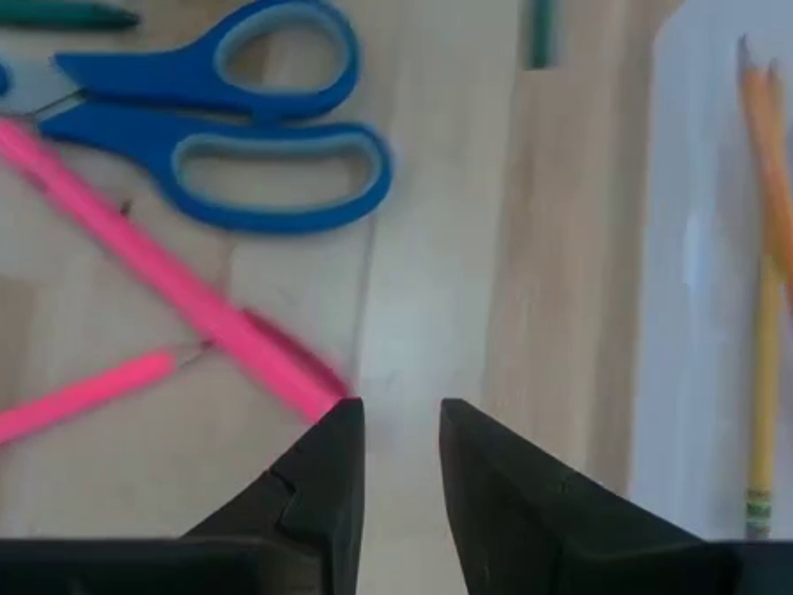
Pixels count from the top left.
Where do I need to move, side to side and up and down, to be pointing at the orange pencil at (762,105) (centimetres)? Round it.
16 cm to the right and 6 cm up.
Ignoring left-right and up-down, how far ahead of the fingers along the approach axis is the scissors at (85,94) (centimetres)? Round it.
The scissors at (85,94) are 8 cm ahead.
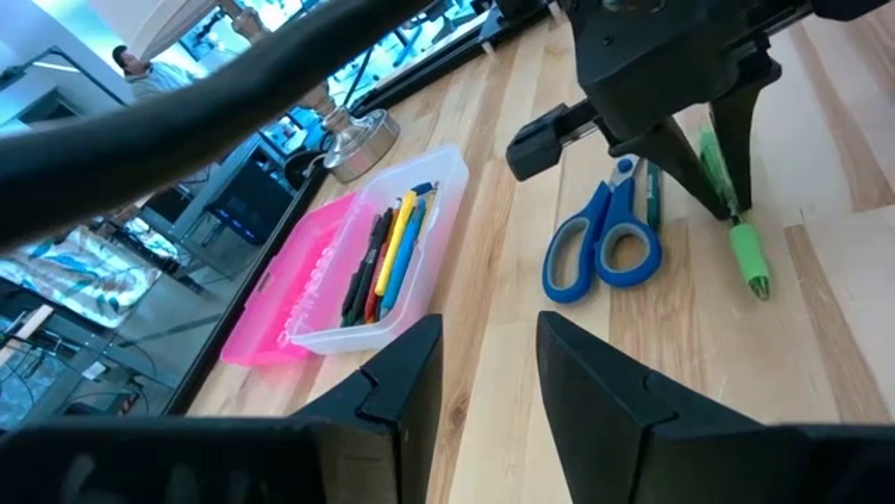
Ignoring left-right and up-down, how far ahead of the fingers along the approach axis is the blue-handled scissors (centimetres)? Round it.
The blue-handled scissors are 19 cm ahead.
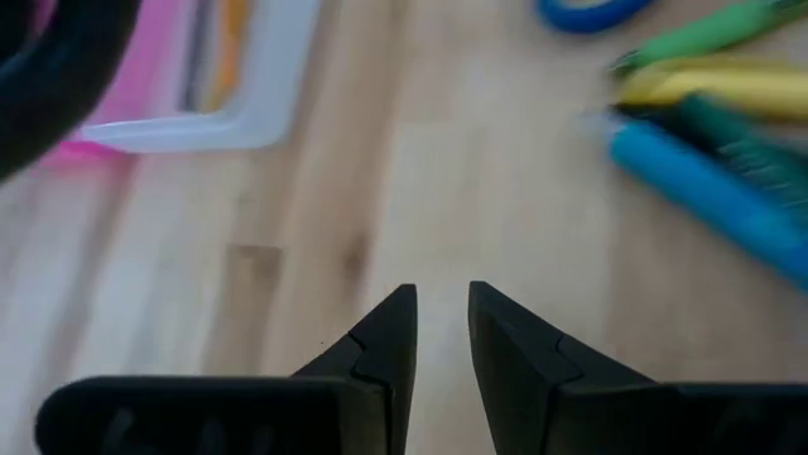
Ignoring left-right and up-down, how far ahead of the fingers along the approach axis is the yellow highlighter at (761,86) (centimetres)? Round it.
The yellow highlighter at (761,86) is 3 cm ahead.
